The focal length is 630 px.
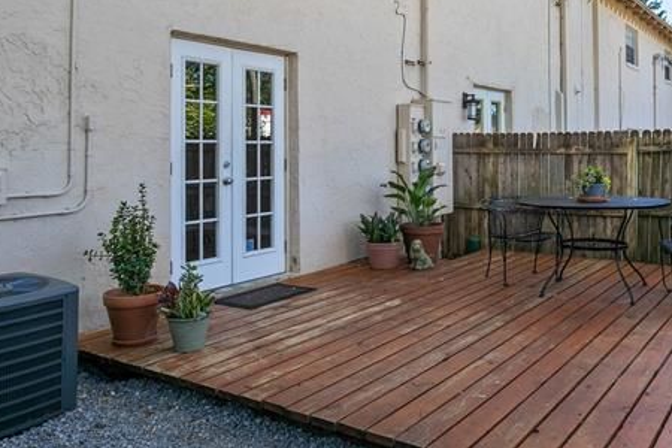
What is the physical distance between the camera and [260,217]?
5525mm

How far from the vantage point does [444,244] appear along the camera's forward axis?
7513 millimetres

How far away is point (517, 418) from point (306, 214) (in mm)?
3438

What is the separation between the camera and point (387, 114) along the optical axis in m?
6.73

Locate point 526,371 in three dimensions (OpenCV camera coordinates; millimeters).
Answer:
(990, 758, 3263)

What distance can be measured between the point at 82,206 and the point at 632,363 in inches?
135

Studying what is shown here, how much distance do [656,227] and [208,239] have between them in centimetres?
437

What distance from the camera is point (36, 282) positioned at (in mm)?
3346

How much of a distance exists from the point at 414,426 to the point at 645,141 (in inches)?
189

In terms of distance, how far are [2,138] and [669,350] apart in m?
4.03

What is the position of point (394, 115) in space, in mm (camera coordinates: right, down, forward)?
(652, -1184, 6819)

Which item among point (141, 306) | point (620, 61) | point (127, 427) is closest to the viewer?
point (127, 427)

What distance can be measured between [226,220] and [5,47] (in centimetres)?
202

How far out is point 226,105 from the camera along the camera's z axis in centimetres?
513

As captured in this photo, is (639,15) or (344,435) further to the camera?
(639,15)

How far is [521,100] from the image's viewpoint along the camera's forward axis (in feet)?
30.6

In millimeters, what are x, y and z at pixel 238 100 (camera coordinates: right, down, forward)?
(-786, -1012, 5219)

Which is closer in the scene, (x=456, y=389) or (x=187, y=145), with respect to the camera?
(x=456, y=389)

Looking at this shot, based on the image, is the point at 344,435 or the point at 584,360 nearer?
the point at 344,435

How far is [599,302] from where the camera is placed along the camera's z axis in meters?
4.72

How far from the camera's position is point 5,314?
3.00 meters

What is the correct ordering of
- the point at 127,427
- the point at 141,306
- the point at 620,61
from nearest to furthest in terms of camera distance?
the point at 127,427 < the point at 141,306 < the point at 620,61

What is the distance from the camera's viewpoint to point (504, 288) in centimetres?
521
